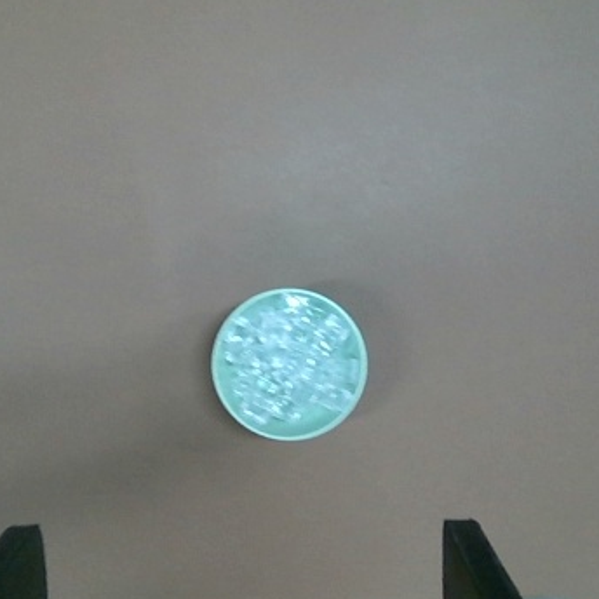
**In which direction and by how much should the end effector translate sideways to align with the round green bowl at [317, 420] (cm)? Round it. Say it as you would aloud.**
Four centimetres right.

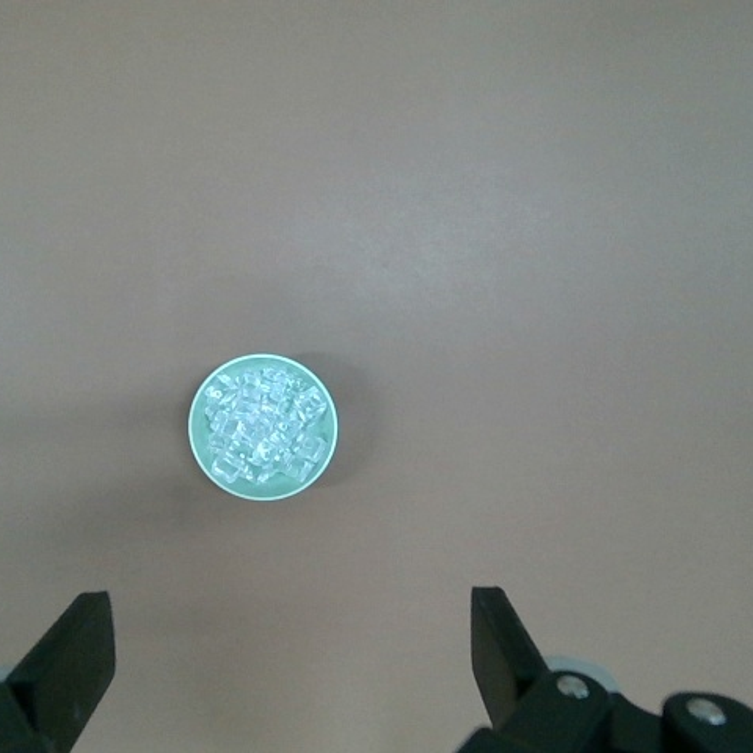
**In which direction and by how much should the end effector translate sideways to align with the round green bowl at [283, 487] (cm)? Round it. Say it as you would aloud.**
Three centimetres left.

